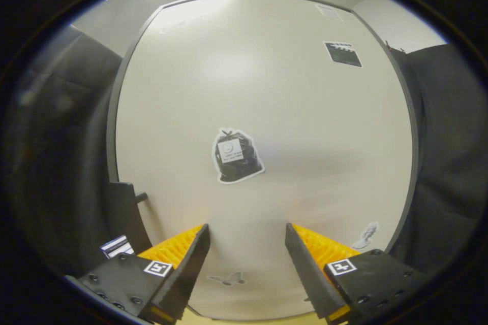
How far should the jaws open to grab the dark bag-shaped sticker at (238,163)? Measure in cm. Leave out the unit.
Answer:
4
